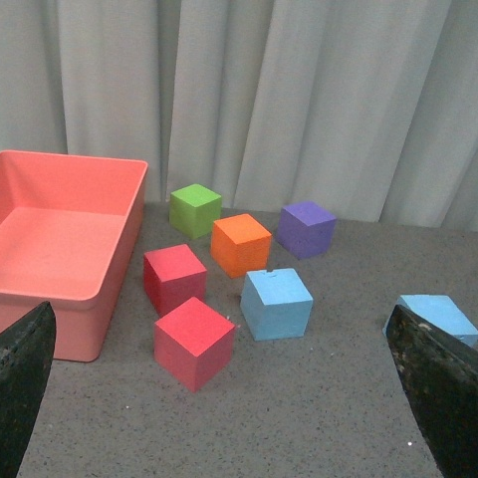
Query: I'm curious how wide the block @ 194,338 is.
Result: About 0.084 metres across.
